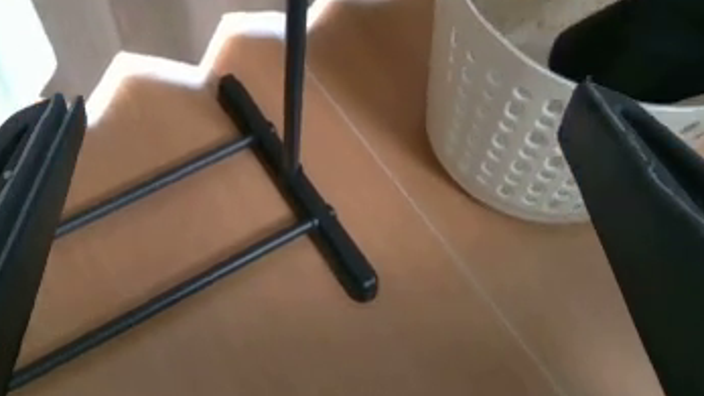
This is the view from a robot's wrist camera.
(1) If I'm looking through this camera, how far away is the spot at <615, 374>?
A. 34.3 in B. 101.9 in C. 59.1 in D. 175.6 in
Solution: A
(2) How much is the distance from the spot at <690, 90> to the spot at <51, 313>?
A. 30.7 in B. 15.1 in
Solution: A
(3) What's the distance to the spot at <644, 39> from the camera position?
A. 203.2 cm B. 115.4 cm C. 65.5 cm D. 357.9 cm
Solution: C
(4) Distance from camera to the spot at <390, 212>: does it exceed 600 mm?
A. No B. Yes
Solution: B
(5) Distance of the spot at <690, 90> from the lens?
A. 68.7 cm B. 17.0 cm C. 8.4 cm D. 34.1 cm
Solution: A
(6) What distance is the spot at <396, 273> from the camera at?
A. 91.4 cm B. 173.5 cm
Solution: A
